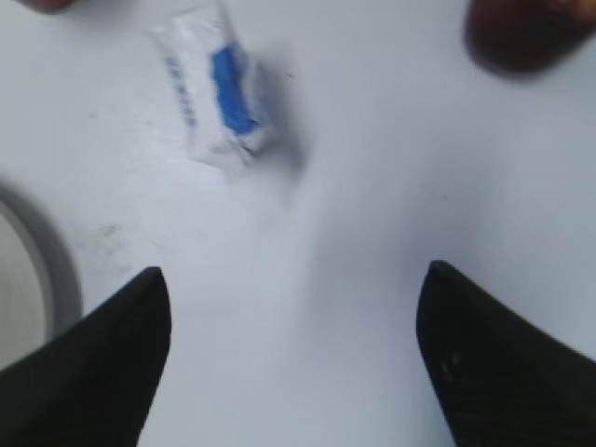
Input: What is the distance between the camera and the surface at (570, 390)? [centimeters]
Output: 6.6
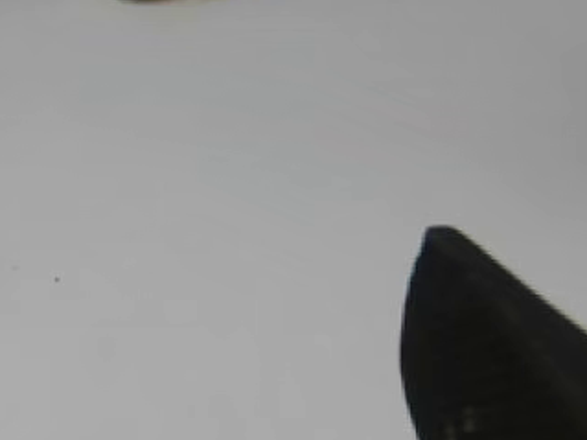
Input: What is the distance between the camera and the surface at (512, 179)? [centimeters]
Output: 43.0
